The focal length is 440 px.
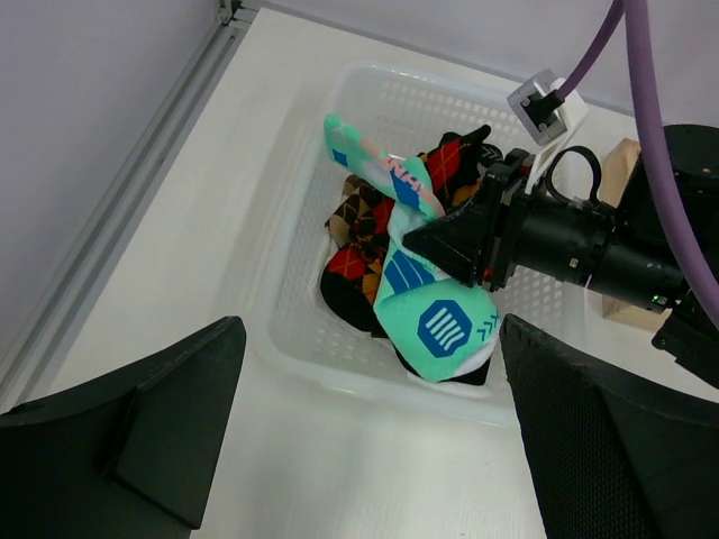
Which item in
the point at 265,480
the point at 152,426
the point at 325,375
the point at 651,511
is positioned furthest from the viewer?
the point at 265,480

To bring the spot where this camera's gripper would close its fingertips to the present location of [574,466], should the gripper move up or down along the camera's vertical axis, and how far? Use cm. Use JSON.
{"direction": "down", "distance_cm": 2.3}

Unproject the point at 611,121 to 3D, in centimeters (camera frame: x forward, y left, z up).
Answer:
(64.4, -36.5, 22.0)

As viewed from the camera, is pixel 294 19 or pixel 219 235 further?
pixel 294 19

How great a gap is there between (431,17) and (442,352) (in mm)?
502

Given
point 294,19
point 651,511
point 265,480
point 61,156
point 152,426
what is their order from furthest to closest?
point 294,19
point 61,156
point 265,480
point 152,426
point 651,511

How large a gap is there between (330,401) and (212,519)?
0.441 ft

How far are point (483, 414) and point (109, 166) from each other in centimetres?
48.3

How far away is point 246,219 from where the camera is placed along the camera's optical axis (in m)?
0.481

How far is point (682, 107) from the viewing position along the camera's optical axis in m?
0.658

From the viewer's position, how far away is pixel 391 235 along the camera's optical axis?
39.8cm

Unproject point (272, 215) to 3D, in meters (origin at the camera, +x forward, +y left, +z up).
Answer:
(0.488, 0.103, 0.061)

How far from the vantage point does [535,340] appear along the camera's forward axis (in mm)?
117

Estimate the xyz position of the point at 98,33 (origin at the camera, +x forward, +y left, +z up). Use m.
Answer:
(0.430, 0.265, 0.235)

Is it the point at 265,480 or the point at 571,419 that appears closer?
the point at 571,419

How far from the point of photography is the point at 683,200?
235 millimetres

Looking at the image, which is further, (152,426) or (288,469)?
(288,469)

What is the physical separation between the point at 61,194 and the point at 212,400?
1.417ft

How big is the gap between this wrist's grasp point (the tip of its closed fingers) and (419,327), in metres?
0.229

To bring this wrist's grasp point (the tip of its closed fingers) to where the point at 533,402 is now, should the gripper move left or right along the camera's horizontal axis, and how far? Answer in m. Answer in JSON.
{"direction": "right", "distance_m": 0.044}

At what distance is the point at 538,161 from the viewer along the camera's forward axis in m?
0.294

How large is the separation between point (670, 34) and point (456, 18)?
28.1 centimetres

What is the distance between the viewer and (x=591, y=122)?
63.6cm

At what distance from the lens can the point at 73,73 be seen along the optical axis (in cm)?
41.4

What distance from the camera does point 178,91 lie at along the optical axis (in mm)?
578

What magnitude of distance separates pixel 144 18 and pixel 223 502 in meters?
0.514

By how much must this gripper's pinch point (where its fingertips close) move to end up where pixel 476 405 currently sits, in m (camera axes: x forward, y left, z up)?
(0.176, -0.082, -0.082)
